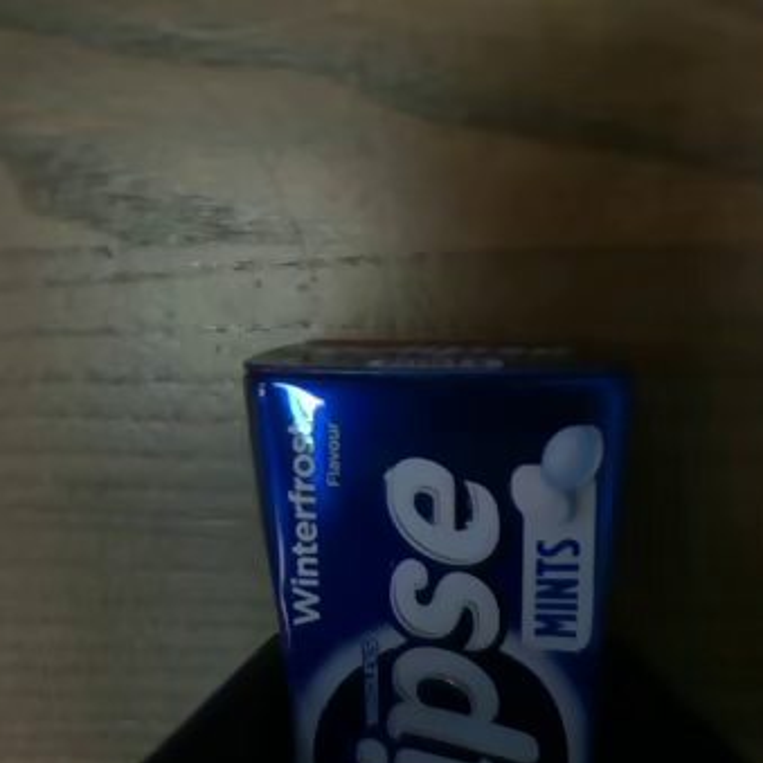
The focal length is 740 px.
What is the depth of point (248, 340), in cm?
9.3
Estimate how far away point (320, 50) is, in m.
0.087
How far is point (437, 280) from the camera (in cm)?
9.1
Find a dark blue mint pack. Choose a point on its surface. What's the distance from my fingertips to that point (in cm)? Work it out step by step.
Where the fingertips would meet: at (466, 638), depth ≈ 9.9 cm
Dark blue mint pack: at (440, 449), depth ≈ 6.8 cm
Ahead = object depth - fingertip depth = 6.8 - 9.9 = -3.1 cm
Right of the fingertips ≈ -0.3 cm
Down from the fingertips ≈ -2.7 cm
Distance = √(ahead² + right² + down²) = √((-3.1)² + (-0.3)² + (-2.7)²) = 4.1 cm
